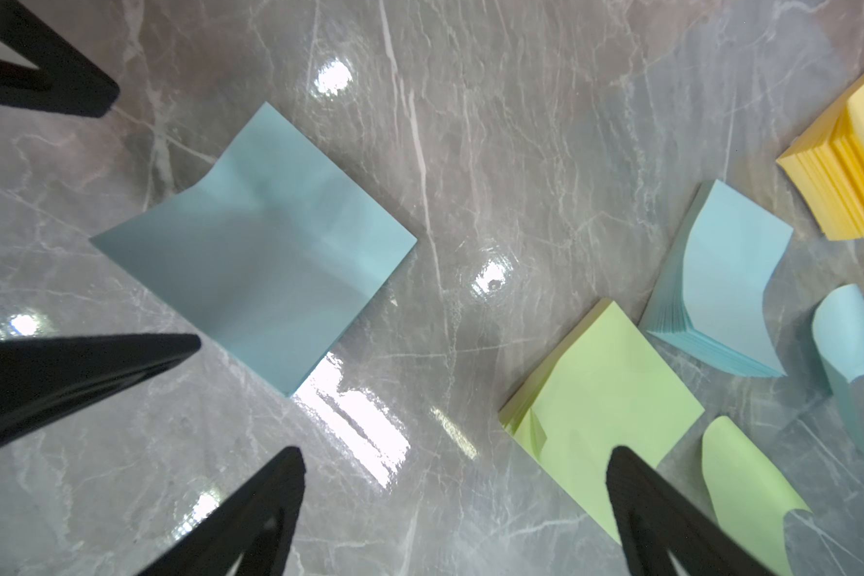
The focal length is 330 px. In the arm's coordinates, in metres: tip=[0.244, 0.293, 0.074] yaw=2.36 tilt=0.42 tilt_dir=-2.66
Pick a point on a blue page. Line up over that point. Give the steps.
Blue page: pixel (315, 241)
Where the gripper would land: (441, 382)
Error right in the picture ~ -0.054 m
Error up in the picture ~ 0.062 m
Picture right, in the arm's axes = (cos(yaw), sin(yaw)) = (cos(2.36), sin(2.36)) = (-0.710, 0.704)
Picture up, in the arm's axes = (-sin(yaw), cos(yaw)) = (-0.704, -0.710)
Move = error right * picture right + error up * picture up = -0.054 * (-0.710, 0.704) + 0.062 * (-0.704, -0.710) = (-0.005, -0.082) m
Goal = tip + move = (0.244, 0.293) + (-0.005, -0.082) = (0.239, 0.211) m
Distance to move = sqrt((-0.005)**2 + (-0.082)**2) = 0.082 m
Lined up before the move (within 0.02 m)? 0.082 >= 0.02, so no
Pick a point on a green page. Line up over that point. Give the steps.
Green page: pixel (607, 397)
Where the gripper would land: (441, 382)
Error right in the picture ~ 0.080 m
Error up in the picture ~ -0.007 m
Picture right, in the arm's axes = (cos(yaw), sin(yaw)) = (cos(2.36), sin(2.36)) = (-0.710, 0.704)
Picture up, in the arm's axes = (-sin(yaw), cos(yaw)) = (-0.704, -0.710)
Move = error right * picture right + error up * picture up = 0.080 * (-0.710, 0.704) + (-0.007) * (-0.704, -0.710) = (-0.052, 0.061) m
Goal = tip + move = (0.244, 0.293) + (-0.052, 0.061) = (0.192, 0.354) m
Distance to move = sqrt((-0.052)**2 + 0.061**2) = 0.080 m
Lined up before the move (within 0.02 m)? 0.080 >= 0.02, so no
